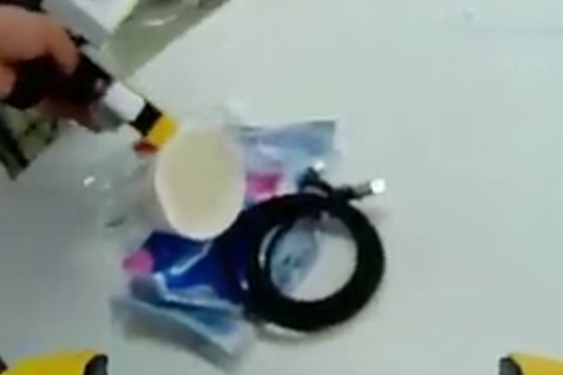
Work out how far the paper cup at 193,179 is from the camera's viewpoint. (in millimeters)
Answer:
286 millimeters
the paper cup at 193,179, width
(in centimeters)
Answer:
6.7 centimeters
